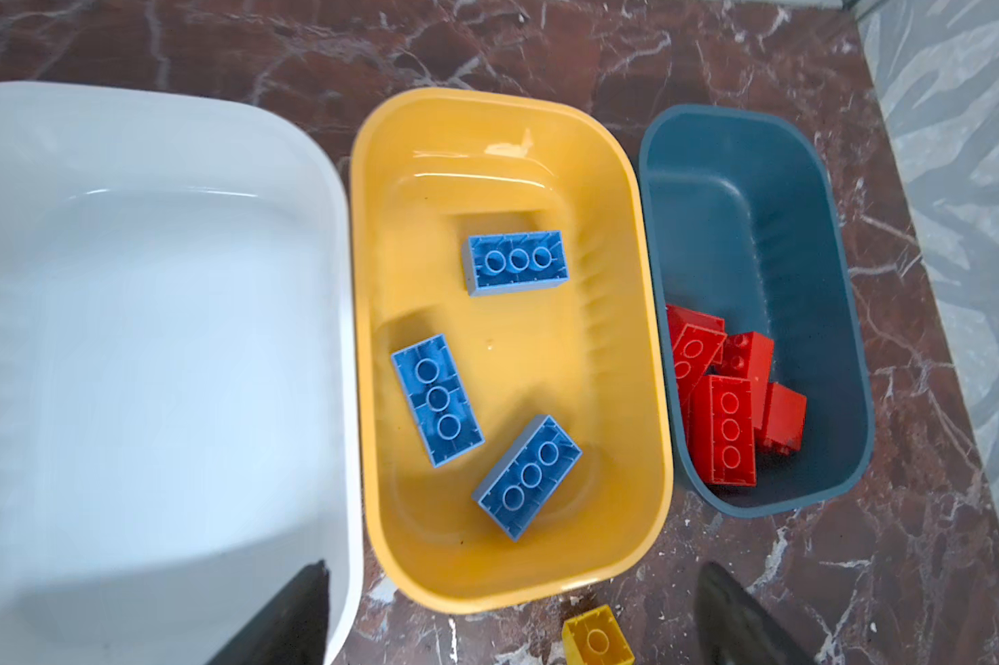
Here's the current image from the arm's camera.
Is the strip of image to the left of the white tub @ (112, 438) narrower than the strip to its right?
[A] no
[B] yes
B
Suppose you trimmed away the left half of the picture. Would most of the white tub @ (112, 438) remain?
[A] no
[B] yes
A
